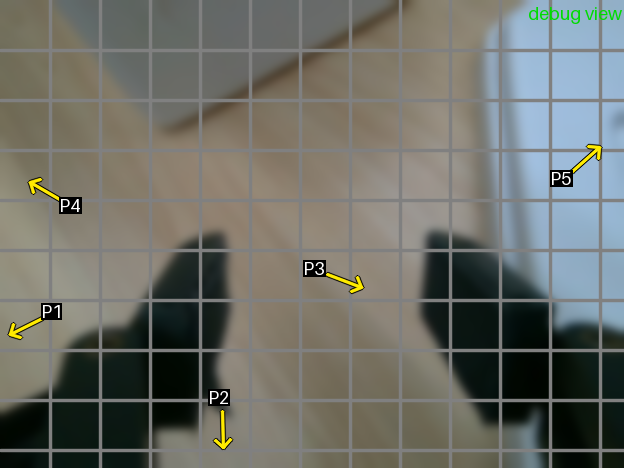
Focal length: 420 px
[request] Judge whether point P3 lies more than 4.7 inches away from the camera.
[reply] Yes.
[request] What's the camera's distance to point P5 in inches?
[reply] Around 6 inches.
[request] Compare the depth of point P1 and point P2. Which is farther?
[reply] Point P1.
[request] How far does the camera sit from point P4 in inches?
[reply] Around 8 inches.
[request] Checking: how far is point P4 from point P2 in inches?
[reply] Around 6 inches.
